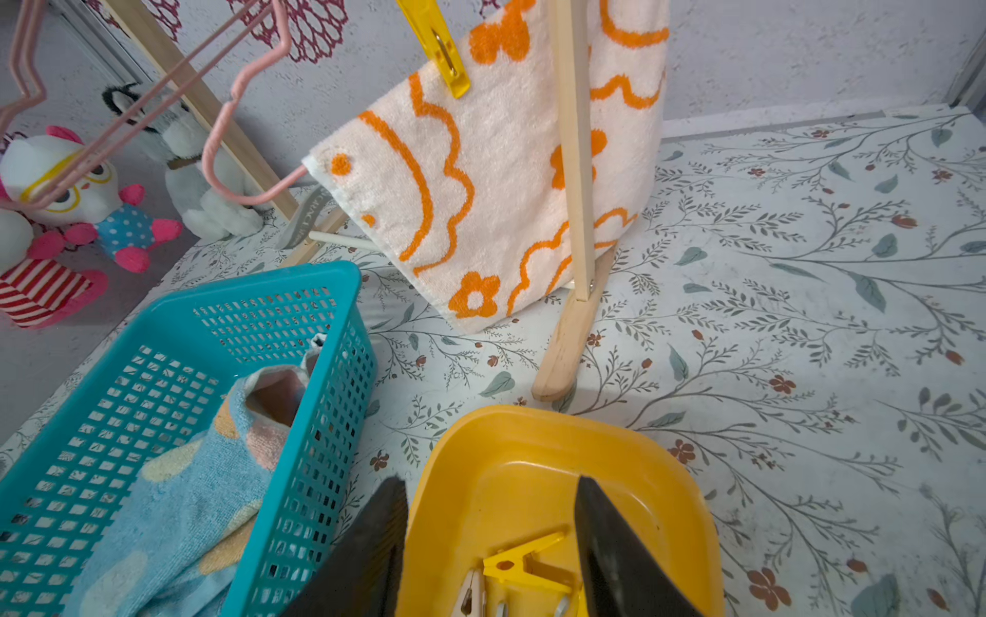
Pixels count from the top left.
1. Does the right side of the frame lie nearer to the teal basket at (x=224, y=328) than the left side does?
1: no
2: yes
1
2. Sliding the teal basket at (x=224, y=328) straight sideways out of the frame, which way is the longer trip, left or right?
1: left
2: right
2
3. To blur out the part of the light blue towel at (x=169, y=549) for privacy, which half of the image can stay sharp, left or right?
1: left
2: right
2
